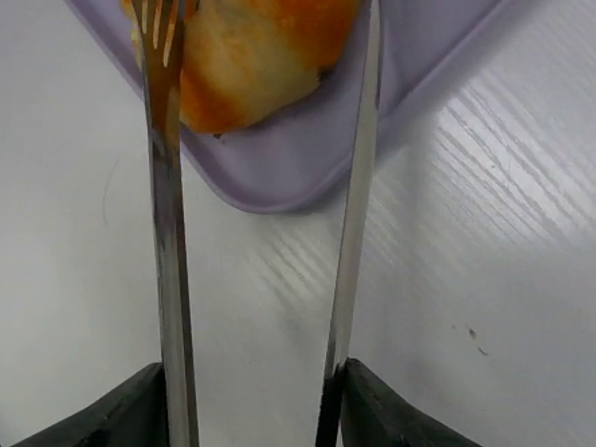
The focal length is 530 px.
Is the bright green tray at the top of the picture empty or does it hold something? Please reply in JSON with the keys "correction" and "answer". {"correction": "The tray is pale purple, not bright green.", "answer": "It holds something."}
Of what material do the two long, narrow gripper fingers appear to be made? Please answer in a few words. Shiny, silvery metal
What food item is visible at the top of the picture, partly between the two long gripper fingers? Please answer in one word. Bread
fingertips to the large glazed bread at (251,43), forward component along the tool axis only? 0.090 m
